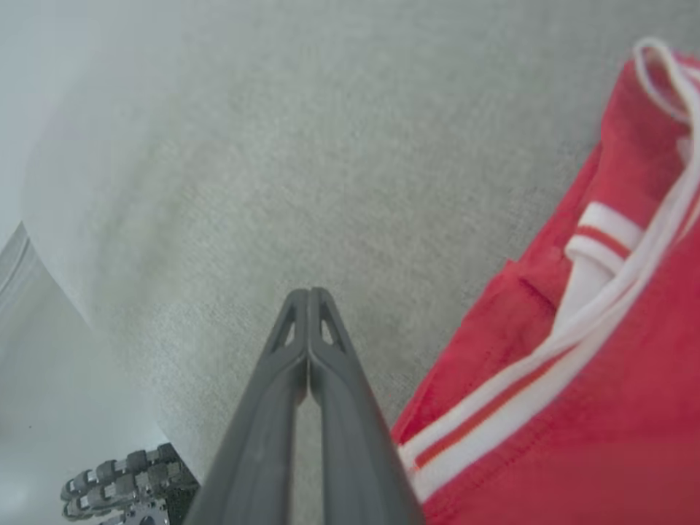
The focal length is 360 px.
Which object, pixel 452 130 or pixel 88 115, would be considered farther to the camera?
pixel 88 115

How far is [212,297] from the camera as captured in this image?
0.195 meters

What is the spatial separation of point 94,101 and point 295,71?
28.3 centimetres

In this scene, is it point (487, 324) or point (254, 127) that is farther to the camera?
point (254, 127)

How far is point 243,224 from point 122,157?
175 millimetres

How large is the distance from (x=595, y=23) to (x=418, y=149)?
0.085 metres

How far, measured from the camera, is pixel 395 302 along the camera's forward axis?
0.148 m

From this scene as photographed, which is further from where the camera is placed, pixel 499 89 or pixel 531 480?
pixel 499 89

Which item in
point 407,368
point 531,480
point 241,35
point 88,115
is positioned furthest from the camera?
point 88,115

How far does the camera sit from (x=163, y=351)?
0.646 feet

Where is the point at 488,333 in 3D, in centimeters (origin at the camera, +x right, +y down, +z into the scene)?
(4.6, 2.4, 12.2)

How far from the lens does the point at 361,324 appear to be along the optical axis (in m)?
0.151

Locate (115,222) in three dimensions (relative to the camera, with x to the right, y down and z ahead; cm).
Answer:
(-18.3, -3.2, 26.7)

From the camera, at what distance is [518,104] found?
0.509ft

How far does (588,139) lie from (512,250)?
0.161 feet

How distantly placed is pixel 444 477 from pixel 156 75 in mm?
371

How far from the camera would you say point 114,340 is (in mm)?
218

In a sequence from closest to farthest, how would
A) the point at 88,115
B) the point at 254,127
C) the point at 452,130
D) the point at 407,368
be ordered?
the point at 407,368 → the point at 452,130 → the point at 254,127 → the point at 88,115

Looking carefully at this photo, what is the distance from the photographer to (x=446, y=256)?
5.72 inches

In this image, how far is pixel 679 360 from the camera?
0.095 meters

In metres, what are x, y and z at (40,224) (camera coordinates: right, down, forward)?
(-0.296, -0.037, 0.318)

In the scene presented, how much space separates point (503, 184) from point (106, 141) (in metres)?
0.345

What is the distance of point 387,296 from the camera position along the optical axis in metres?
0.150
